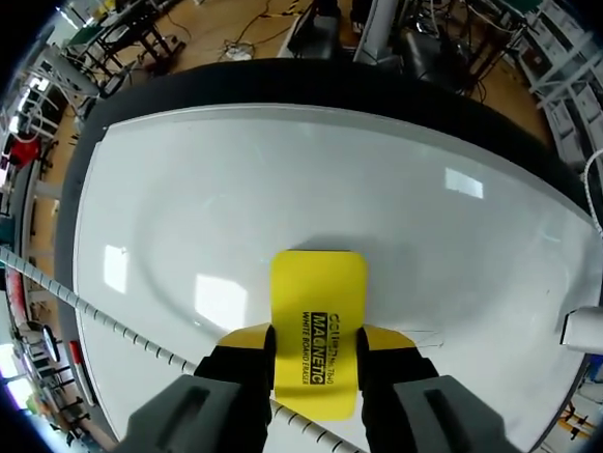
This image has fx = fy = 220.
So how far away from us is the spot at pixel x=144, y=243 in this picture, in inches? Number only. 5.9
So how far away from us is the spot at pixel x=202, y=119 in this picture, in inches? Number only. 6.3
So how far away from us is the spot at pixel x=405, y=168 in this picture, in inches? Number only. 5.4
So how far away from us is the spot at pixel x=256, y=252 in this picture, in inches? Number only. 5.5
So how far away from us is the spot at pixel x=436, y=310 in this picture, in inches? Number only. 4.9
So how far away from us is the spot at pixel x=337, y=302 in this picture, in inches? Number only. 3.8
